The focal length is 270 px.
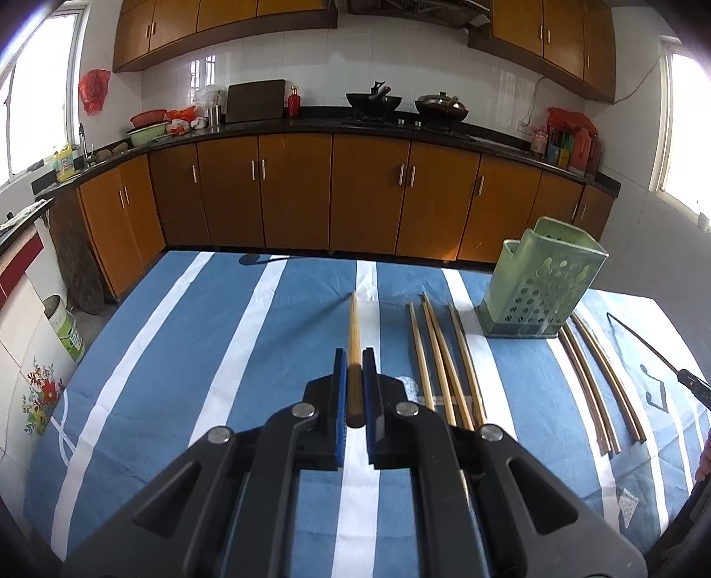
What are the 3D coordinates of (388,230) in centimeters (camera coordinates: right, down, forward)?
(18.9, -33.1, 148.3)

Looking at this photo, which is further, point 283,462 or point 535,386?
point 535,386

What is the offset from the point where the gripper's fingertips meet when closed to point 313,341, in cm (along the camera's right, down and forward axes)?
(-4.3, 1.9, 15.5)

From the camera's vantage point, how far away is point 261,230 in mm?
1492

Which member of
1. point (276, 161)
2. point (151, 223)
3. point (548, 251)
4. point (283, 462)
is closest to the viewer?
point (283, 462)

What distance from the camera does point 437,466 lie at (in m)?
0.05

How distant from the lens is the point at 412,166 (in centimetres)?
124.9

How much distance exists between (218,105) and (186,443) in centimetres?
206.5

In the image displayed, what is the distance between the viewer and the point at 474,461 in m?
0.06

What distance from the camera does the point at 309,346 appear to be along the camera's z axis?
280 millimetres

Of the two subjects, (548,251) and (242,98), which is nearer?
(548,251)

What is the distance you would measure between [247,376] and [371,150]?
1.25m

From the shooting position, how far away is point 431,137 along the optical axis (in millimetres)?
1150

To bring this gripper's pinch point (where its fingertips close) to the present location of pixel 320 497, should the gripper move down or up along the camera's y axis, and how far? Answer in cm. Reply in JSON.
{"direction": "down", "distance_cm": 11.9}

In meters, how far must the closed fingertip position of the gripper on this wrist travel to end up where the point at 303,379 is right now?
0.14

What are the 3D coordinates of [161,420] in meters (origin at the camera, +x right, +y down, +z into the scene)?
(-0.178, 0.120, 0.184)

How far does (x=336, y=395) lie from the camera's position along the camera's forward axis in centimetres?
8.7

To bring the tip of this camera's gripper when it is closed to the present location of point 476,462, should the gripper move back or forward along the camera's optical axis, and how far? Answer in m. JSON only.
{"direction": "back", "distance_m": 0.070}

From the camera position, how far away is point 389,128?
3.879 ft

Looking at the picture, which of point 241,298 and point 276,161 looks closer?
point 241,298

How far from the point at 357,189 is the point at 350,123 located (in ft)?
1.21

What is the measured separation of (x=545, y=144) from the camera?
1422mm

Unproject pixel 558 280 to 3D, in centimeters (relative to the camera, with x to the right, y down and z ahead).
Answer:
(23.0, -1.1, 24.6)

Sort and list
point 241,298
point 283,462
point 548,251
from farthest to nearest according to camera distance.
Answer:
point 241,298, point 548,251, point 283,462

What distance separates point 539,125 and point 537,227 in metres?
2.04

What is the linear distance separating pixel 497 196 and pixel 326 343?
143.6 centimetres

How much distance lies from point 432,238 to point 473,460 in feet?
5.04
